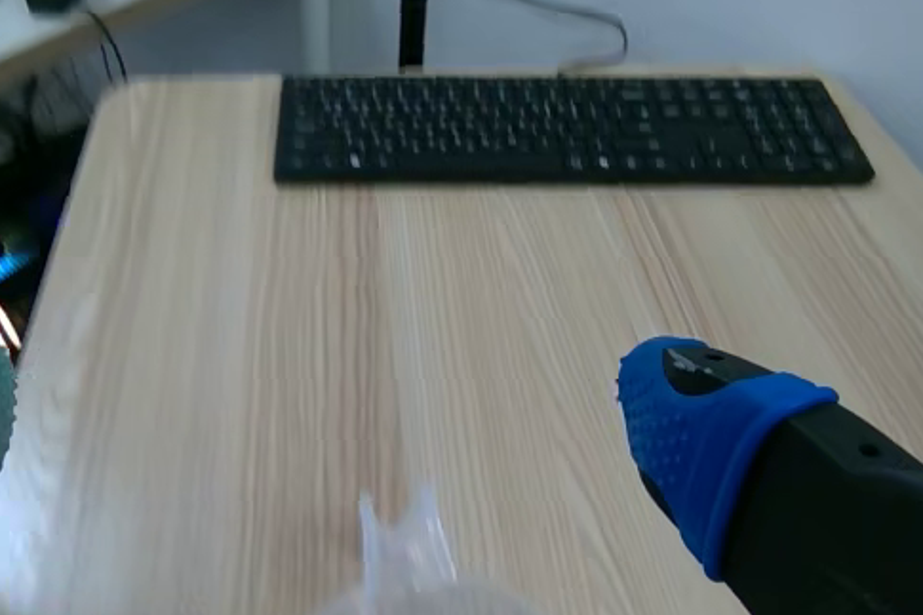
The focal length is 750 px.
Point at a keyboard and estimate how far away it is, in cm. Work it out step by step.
Position in the image: (402, 128)
Endpoints: (278, 129), (851, 132)
Apparent size = √((851 − 278)² + (132 − 129)²) = 573 px
Real size ≈ 41.3 cm
Distance from the camera = focal length × real size / apparent size = 750 × 41.3 / 573 = 54.1 cm
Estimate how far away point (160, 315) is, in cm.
42.5
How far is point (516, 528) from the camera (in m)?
0.342
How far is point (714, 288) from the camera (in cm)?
44.5
